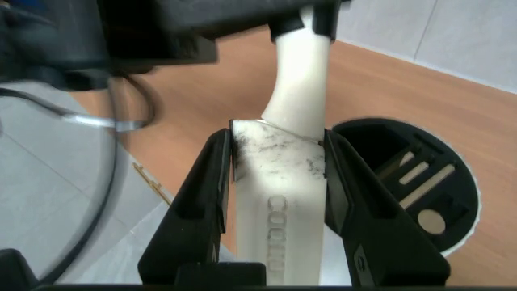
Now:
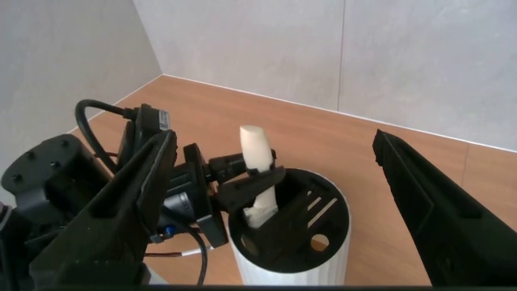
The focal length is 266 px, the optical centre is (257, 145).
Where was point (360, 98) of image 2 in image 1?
[451, 44]
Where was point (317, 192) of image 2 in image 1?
[421, 153]
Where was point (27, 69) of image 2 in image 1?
out of view
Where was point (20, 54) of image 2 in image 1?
out of view
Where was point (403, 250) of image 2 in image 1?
[485, 233]
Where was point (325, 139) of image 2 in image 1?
[393, 91]
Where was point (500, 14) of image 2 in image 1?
out of view
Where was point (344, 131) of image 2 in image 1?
[418, 84]
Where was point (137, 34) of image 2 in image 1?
out of view
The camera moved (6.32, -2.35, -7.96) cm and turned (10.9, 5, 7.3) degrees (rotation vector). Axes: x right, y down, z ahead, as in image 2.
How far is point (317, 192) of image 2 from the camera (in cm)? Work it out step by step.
Match in image 1: (421, 153)
Lens distortion: small
Corrected for the turn = (421, 153) rotated by (-10.9, -5, -7.3) degrees = (396, 184)
Parallax in x = 396 - 317 = 79 px
Pixels from centre = 396 - 257 = 139 px
Depth = (focal length * move right - pixels from centre * move ahead) / parallax = (266 * 6.32 - 139 * (-7.96)) / 79 = (1681.12 - (-1106.44)) / 79 = 2787.56 / 79 = 35.3 cm
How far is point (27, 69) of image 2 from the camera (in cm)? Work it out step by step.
Match in image 1: out of view, so can't triangulate
Depth by eye ≈ 78.1 cm
